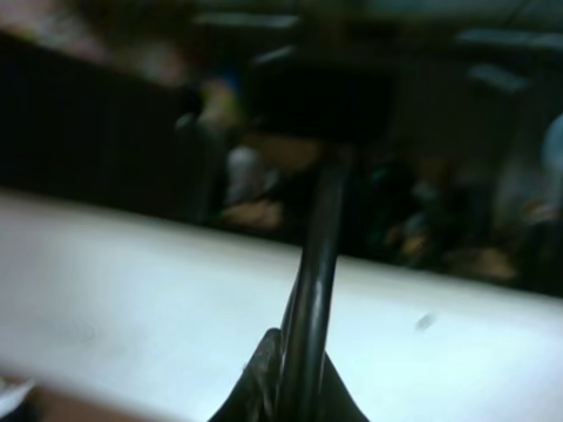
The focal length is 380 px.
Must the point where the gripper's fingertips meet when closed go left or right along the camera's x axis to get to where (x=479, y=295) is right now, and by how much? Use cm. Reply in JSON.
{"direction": "right", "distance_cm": 31.8}

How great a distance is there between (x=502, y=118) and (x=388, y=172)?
203 millimetres

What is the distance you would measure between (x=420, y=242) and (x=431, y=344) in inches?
6.76

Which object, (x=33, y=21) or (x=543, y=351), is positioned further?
(x=33, y=21)

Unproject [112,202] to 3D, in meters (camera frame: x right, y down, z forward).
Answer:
(-0.365, -0.019, 0.833)

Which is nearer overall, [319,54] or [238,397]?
[238,397]

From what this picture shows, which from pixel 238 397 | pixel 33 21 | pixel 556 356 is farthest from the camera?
pixel 33 21

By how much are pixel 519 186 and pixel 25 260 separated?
991 millimetres

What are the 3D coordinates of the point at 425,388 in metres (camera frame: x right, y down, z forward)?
(0.241, 0.297, 0.626)

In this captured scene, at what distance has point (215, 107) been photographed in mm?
751

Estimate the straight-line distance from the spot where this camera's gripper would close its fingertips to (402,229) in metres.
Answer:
0.617

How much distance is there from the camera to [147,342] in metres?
0.776

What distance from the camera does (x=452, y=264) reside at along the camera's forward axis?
0.656 m

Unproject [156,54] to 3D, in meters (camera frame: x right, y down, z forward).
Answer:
(-0.251, -0.316, 0.773)

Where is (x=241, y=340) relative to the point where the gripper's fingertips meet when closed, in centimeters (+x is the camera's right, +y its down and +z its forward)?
(-7.8, 20.8, 62.0)

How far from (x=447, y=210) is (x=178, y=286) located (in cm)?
51.5

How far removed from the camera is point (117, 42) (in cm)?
79.3

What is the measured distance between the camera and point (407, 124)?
657 millimetres

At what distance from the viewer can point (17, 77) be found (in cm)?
86.7

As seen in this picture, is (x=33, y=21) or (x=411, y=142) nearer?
(x=411, y=142)

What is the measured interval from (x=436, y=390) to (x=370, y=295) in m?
0.191

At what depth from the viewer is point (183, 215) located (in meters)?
0.790

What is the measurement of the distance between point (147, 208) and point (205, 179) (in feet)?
0.488

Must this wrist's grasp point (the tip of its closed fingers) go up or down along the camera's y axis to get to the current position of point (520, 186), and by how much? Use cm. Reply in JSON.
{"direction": "up", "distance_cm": 7.5}

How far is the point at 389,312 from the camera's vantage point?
2.058ft

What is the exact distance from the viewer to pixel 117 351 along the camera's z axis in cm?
80.0

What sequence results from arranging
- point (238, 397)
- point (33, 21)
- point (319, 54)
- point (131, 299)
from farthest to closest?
point (33, 21) → point (131, 299) → point (319, 54) → point (238, 397)
